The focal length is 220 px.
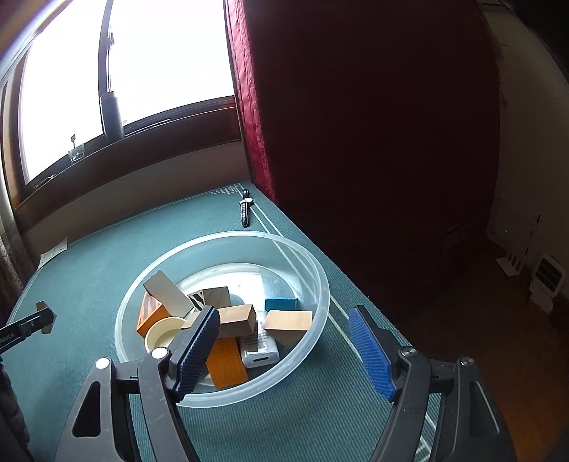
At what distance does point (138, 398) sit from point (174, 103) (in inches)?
33.58

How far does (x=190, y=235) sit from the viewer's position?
384 mm

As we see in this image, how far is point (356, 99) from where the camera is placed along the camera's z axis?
414 millimetres

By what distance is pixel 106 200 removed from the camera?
0.520 meters

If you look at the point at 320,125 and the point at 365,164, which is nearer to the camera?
the point at 320,125

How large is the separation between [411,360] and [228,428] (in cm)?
14.4

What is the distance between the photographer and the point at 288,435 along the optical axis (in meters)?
0.118

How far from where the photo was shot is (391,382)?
6.2cm

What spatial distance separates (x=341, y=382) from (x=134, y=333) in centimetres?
21.2

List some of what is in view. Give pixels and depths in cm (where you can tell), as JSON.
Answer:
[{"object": "bowl", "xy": [305, 256], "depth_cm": 23.8}, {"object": "wristwatch", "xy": [245, 210], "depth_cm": 40.8}, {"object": "cream ring", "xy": [162, 336]}, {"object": "bottle", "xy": [111, 113]}, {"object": "brown wooden block", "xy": [236, 320], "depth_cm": 15.7}]

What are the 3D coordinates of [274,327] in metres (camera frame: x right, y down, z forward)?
(-0.009, 0.064, 0.172)

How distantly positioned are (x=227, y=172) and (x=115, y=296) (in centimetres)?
50.8

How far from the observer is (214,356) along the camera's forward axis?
0.156 meters

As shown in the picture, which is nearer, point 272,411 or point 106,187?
point 272,411

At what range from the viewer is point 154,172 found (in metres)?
0.555

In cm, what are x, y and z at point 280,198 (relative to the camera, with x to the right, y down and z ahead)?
(-1.1, -11.3, 47.0)

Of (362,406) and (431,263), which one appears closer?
(362,406)

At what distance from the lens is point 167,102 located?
1.886 feet
